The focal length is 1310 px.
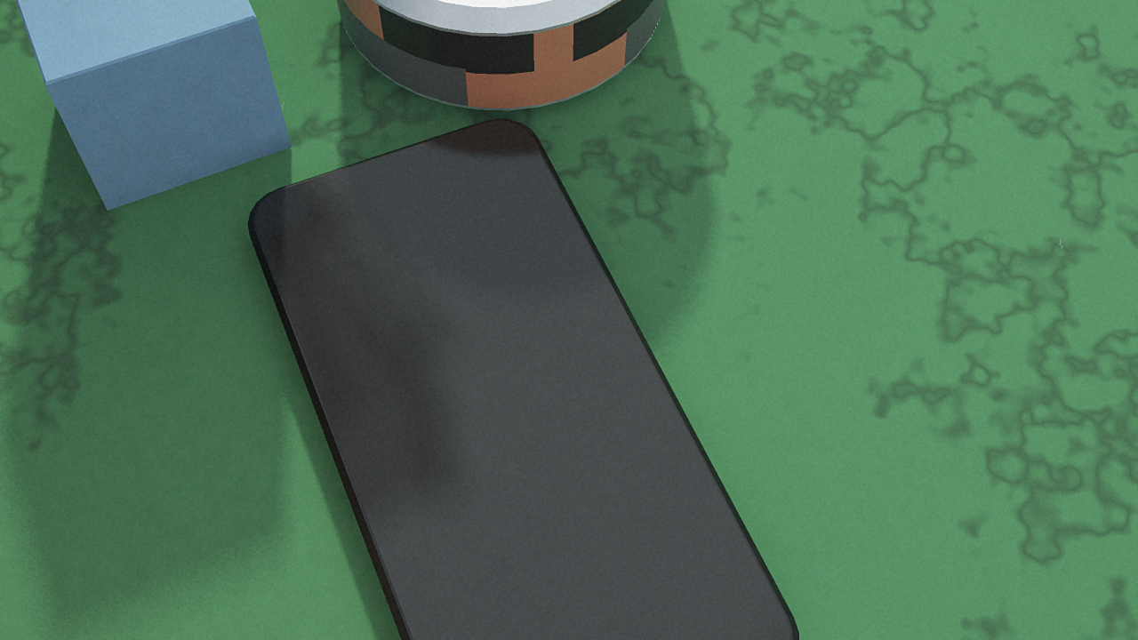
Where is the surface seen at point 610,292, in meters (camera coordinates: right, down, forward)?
(0.009, -0.006, 0.289)

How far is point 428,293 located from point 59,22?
0.316 ft

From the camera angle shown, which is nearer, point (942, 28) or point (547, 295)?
point (547, 295)

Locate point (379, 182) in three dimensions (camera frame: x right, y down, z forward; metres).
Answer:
(-0.044, -0.032, 0.303)

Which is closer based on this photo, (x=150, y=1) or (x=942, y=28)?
(x=150, y=1)

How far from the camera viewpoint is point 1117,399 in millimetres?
286

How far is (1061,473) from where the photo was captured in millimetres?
277

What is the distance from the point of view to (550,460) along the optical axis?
10.55 inches

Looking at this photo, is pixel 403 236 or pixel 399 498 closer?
pixel 399 498

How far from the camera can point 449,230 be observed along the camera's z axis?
29.6 cm

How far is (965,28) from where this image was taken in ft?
1.117

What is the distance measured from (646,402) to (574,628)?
0.166 ft

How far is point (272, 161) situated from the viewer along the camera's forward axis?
31.6 cm

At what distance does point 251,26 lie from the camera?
281mm

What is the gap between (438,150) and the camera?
308 mm

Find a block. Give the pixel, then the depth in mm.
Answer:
[156,88], 283 mm

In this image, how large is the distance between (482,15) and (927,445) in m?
0.136

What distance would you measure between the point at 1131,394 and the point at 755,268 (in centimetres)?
8.6
